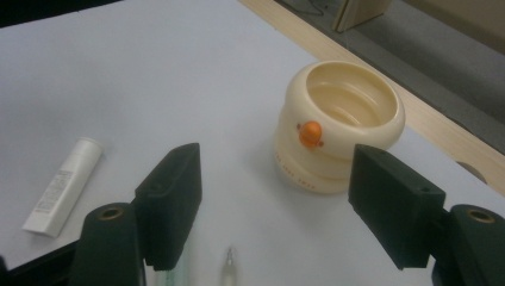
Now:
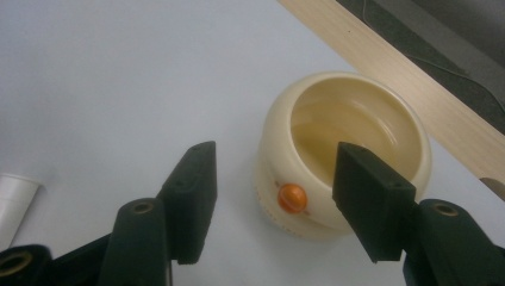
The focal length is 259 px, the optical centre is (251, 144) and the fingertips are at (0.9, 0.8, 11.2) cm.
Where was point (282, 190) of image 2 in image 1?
[303, 128]
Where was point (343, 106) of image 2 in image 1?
[339, 89]
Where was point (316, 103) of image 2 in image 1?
[320, 86]
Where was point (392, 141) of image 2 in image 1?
[376, 110]
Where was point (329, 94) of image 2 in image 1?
[329, 79]
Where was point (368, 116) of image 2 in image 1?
[359, 94]
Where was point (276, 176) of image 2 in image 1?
[298, 119]
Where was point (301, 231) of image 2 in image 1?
[315, 182]
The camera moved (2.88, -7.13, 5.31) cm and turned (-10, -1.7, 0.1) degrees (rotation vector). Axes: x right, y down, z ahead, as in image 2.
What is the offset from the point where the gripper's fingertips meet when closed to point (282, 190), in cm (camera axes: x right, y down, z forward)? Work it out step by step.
In image 1: (303, 128)
Lens distortion: small
Without the rotation = (303, 128) rotated by (10, 1.7, -0.1) degrees = (313, 81)
Shift in y = 81 − 190 = -109 px
Pixels from centre = 81 − 144 = -63 px
Depth = (focal length × move down − pixels from centre × move ahead) ÷ shift = (259 × (-7.13) − (-63) × 5.31) ÷ (-109) = (-1846.67 − (-334.53)) ÷ (-109) = -1512.14 ÷ (-109) = 13.9 cm
Right of the camera = (x − centre x) × depth ÷ focal length = (282 − 251) × 13.9 ÷ 259 = 1.7 cm
Down from the camera = (y − centre y) × depth ÷ focal length = (190 − 144) × 13.9 ÷ 259 = 2.5 cm
From the fingertips = (right, down, depth) − fingertips = (1.7, 2.5, 13.9) − (0.9, 0.8, 11.2) = (0.8, 1.7, 2.7) cm
Would the fingertips close on that exact spot? no
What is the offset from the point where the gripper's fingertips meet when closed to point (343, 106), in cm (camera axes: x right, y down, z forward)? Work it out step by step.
In image 1: (339, 89)
Lens distortion: small
Without the rotation = (339, 89) rotated by (10, 1.7, -0.1) degrees = (353, 38)
Shift in y = 38 − 106 = -68 px
Pixels from centre = 38 − 144 = -106 px
Depth = (focal length × move down − pixels from centre × move ahead) ÷ shift = (259 × (-7.13) − (-106) × 5.31) ÷ (-68) = (-1846.67 − (-562.86)) ÷ (-68) = -1283.81 ÷ (-68) = 18.9 cm
Right of the camera = (x − centre x) × depth ÷ focal length = (343 − 251) × 18.9 ÷ 259 = 6.7 cm
Down from the camera = (y − centre y) × depth ÷ focal length = (106 − 144) × 18.9 ÷ 259 = -2.8 cm
From the fingertips = (right, down, depth) − fingertips = (6.7, -2.8, 18.9) − (0.9, 0.8, 11.2) = (5.8, -3.6, 7.7) cm
Would the fingertips close on that exact spot? no
